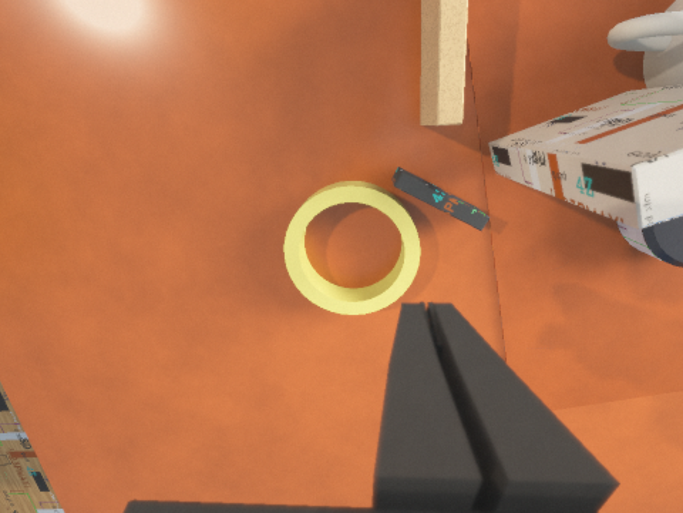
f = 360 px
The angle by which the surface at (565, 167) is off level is 90 degrees.
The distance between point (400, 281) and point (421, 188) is 7.0cm.
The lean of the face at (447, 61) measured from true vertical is 89 degrees.
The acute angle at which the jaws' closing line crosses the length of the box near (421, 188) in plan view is 26 degrees.
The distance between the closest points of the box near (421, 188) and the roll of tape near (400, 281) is 0.8cm.
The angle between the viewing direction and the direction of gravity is 20 degrees.
